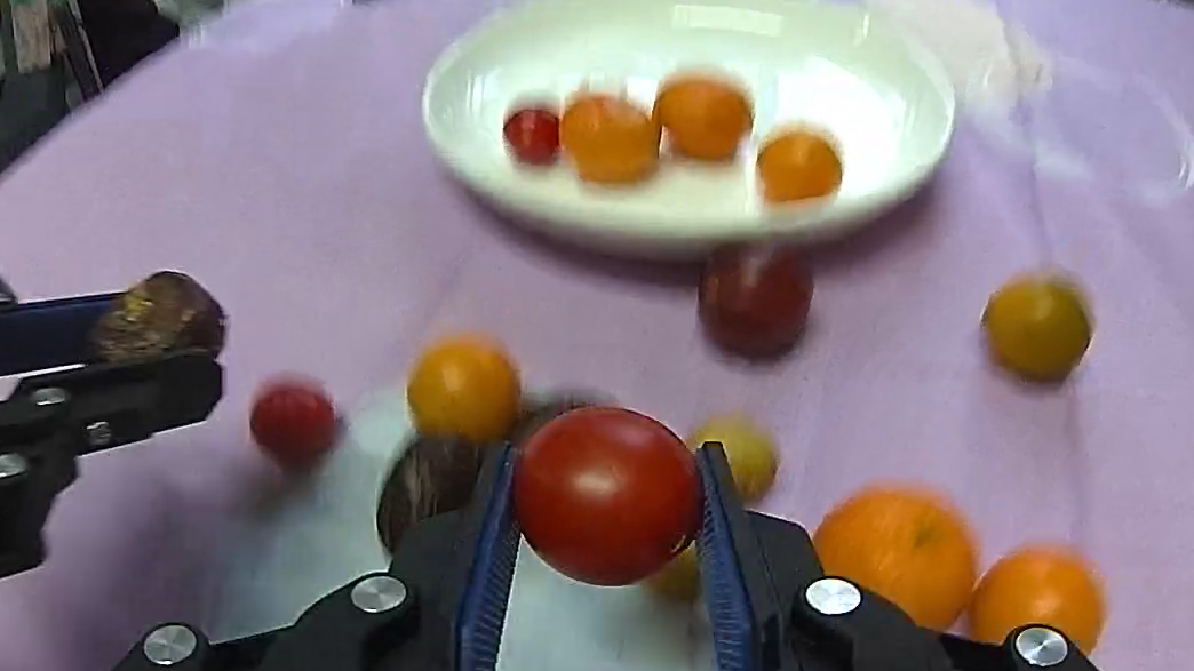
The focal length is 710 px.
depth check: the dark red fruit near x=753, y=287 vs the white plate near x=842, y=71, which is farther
The white plate.
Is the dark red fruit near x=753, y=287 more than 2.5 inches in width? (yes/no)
No.
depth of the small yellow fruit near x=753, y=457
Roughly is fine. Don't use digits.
Seven inches.
